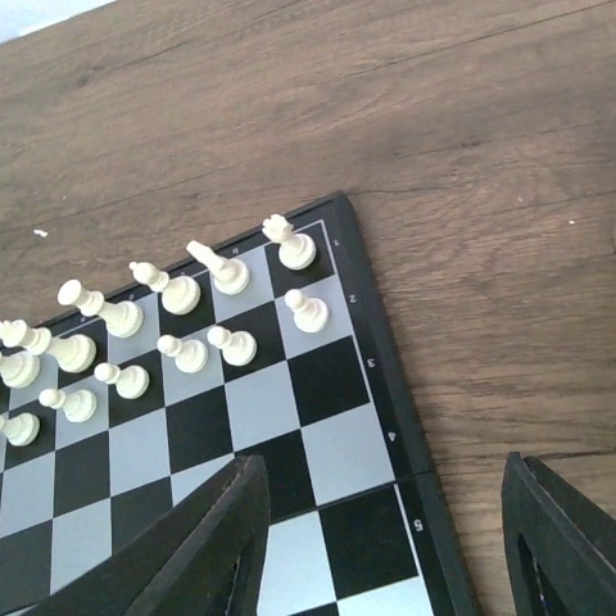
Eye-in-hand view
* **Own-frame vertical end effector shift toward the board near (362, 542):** Down.
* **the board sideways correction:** 0.7 cm to the left.
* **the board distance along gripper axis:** 5.7 cm.
